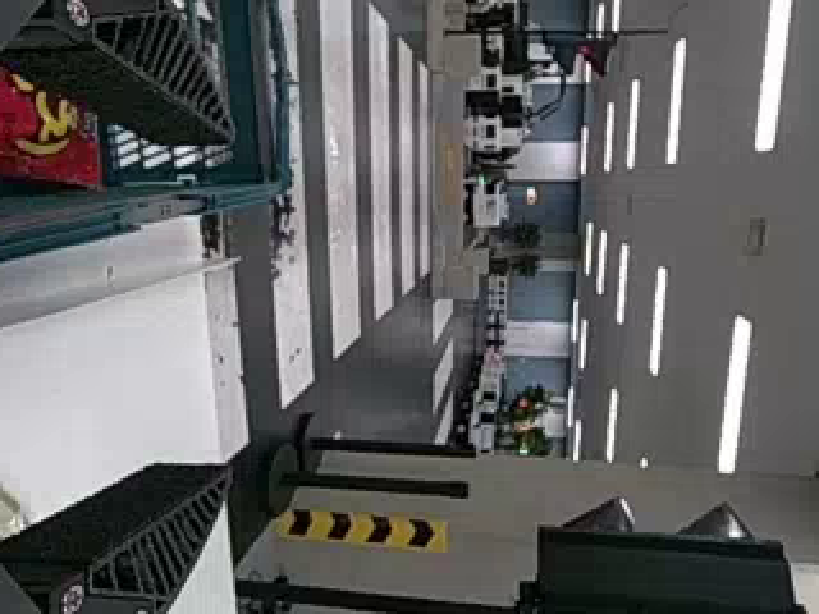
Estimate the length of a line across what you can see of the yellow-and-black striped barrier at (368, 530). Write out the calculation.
Real size ≈ 76.3 cm
Edges: (280, 522), (445, 538)
Apparent size = √((445 − 280)² + (538 − 522)²) = 166 px
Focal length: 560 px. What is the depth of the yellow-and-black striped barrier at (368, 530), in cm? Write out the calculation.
Depth = focal length × real size ÷ apparent size = 560 × 76.3 ÷ 166 = 257.4 cm
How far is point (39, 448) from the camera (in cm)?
40.0
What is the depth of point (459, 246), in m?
7.31
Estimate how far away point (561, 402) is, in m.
12.57
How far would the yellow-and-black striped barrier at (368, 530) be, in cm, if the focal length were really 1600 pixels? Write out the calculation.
Depth = focal length × real size ÷ apparent size = 1600 × 76.3 ÷ 166 = 735.4 cm
